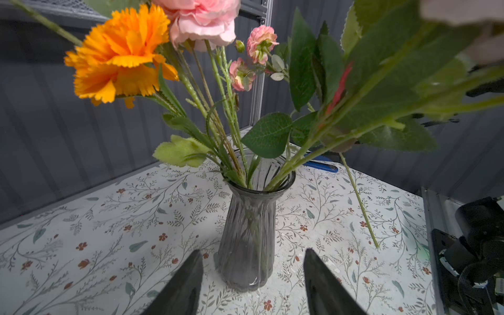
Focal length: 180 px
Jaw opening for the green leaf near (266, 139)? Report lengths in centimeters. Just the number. 3.6
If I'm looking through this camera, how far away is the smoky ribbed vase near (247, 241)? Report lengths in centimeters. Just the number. 25.8
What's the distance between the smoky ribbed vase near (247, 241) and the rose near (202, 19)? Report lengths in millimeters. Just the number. 248
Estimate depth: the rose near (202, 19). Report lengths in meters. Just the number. 0.133
